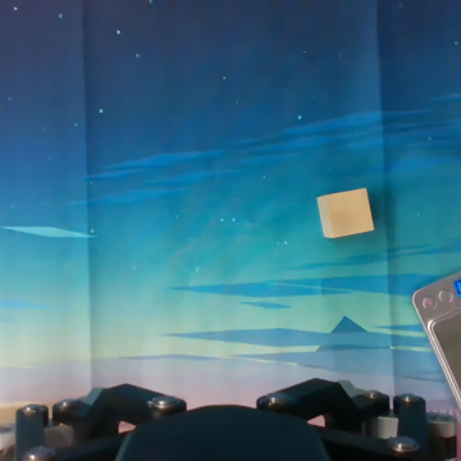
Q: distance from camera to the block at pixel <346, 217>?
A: Estimated at 40.0 cm.
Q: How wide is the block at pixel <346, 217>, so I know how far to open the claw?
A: Just about 3.6 cm.
